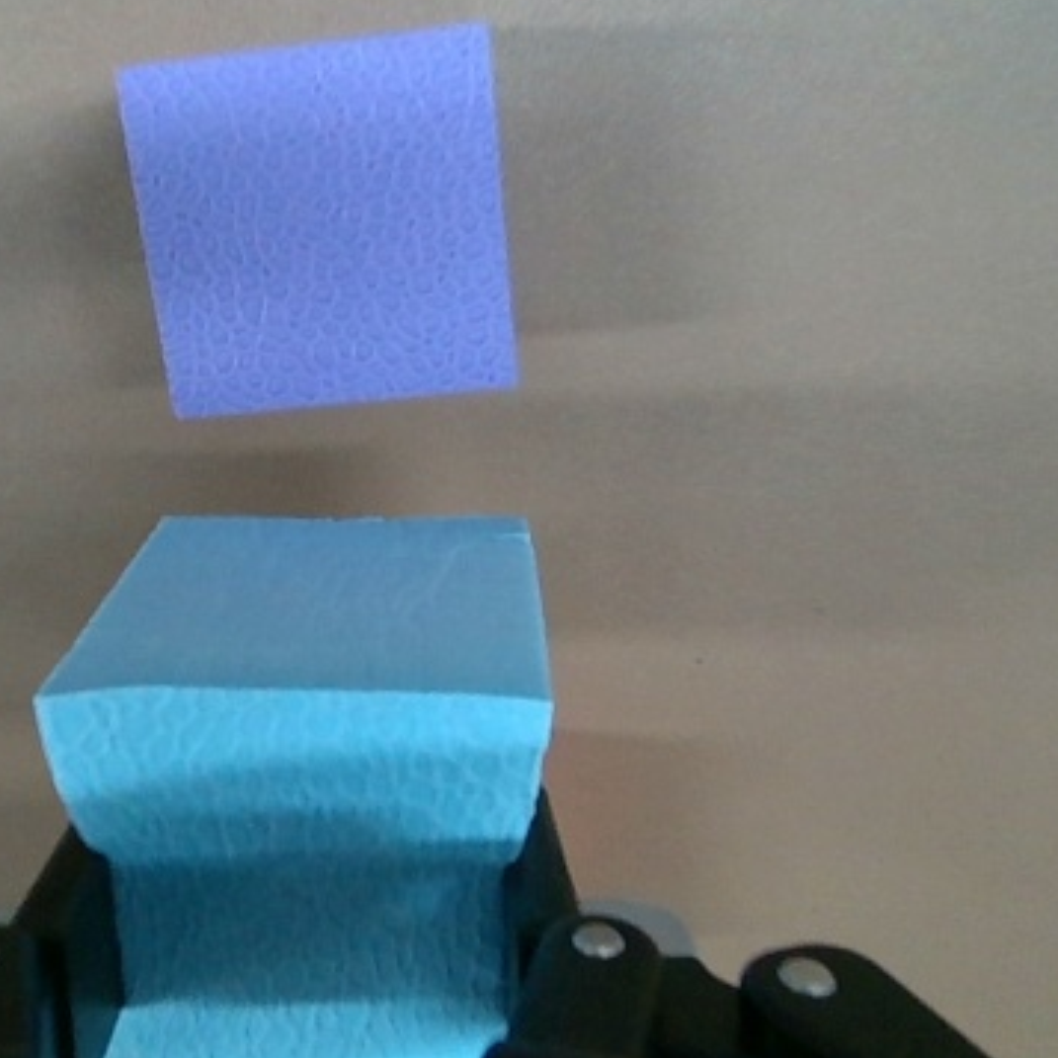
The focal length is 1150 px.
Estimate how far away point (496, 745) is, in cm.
12.5
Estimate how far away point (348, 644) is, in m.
0.136
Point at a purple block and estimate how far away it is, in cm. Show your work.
Pixel: (315, 182)
Endpoints: (302, 44), (338, 401)
Apparent size = √((338 − 302)² + (401 − 44)²) = 359 px
Actual size ≈ 5.7 cm
Depth = focal length × actual size ÷ apparent size = 1150 × 5.7 ÷ 359 = 18.3 cm
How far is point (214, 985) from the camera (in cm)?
13.8
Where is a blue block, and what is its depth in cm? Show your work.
Pixel: (297, 715)
Endpoints: (75, 822), (526, 822)
Apparent size = 526 − 75 = 451 px
Actual size ≈ 5.2 cm
Depth = focal length × actual size ÷ apparent size = 1150 × 5.2 ÷ 451 = 13.3 cm
